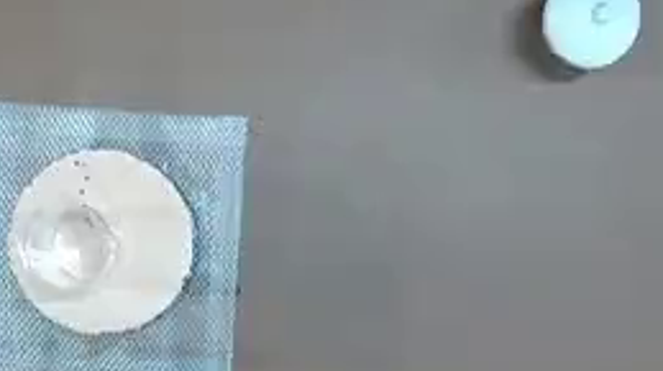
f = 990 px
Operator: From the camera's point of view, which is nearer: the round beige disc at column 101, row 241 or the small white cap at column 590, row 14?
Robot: round beige disc
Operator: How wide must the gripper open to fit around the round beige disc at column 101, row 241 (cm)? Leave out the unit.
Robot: 8.2
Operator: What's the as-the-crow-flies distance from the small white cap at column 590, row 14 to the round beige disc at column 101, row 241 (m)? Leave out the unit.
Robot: 0.297
